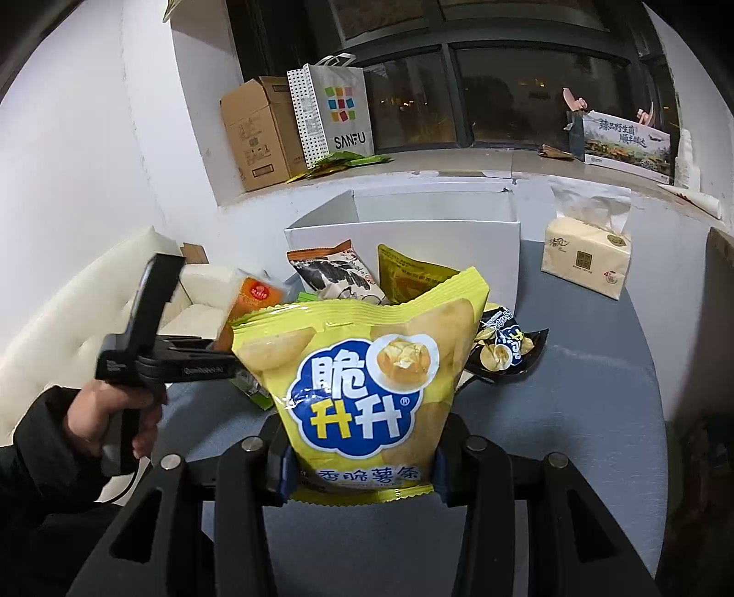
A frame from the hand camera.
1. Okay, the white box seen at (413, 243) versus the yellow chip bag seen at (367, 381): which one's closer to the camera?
the yellow chip bag
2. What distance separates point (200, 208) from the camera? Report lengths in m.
Maybe 0.915 metres.
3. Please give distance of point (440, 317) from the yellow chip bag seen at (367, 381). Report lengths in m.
Around 0.029 metres, point to point.
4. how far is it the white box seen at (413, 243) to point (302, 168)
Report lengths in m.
~0.755 metres
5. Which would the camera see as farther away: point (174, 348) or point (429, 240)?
Point (429, 240) is further away.
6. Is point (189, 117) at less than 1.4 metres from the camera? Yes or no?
Yes
